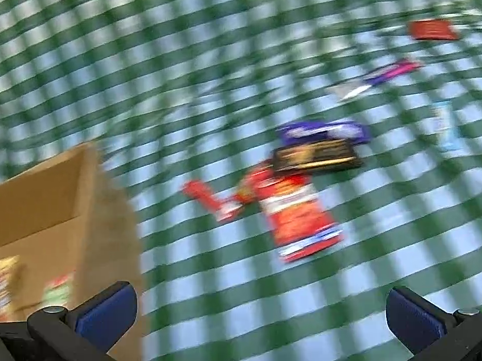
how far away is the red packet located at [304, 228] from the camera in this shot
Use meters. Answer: Its depth is about 0.404 m.
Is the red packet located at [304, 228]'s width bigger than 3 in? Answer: No.
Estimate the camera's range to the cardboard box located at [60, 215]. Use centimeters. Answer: Looks like 48.9 cm.
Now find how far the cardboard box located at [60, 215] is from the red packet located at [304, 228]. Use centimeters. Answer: Somewhere around 33.7 cm.
